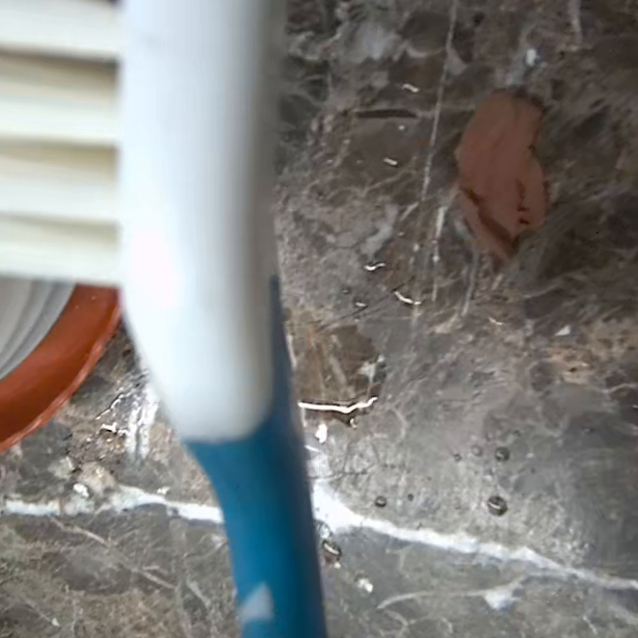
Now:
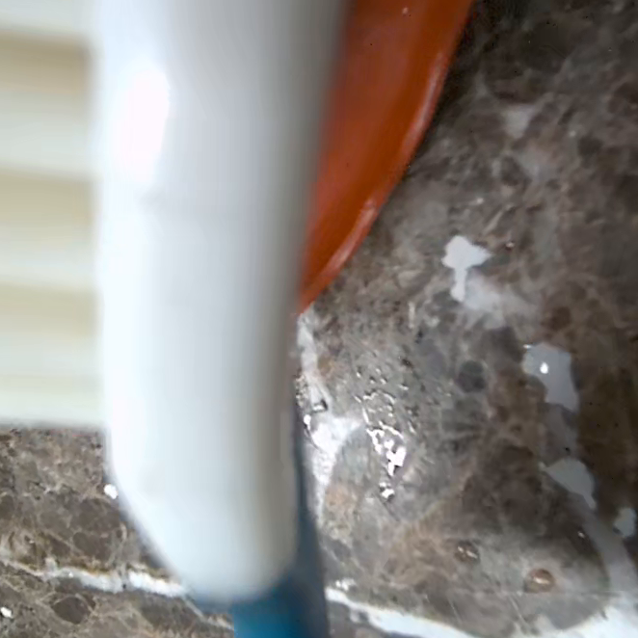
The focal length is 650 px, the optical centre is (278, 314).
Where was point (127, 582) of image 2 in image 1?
[4, 509]
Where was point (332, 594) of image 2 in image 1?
[154, 498]
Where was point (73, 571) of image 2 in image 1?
out of view
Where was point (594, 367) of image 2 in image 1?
[303, 343]
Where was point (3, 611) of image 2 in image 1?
out of view
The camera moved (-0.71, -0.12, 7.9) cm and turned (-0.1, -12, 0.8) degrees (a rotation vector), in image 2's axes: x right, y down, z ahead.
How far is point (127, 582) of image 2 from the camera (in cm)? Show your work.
In image 1: (4, 509)
Lens distortion: small, but non-square pixels can throw off triangulation
Depth by eye ~ 18.3 cm
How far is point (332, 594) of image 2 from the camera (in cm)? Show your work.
In image 1: (154, 498)
Lens distortion: small, but non-square pixels can throw off triangulation
Depth by eye ~ 15.0 cm
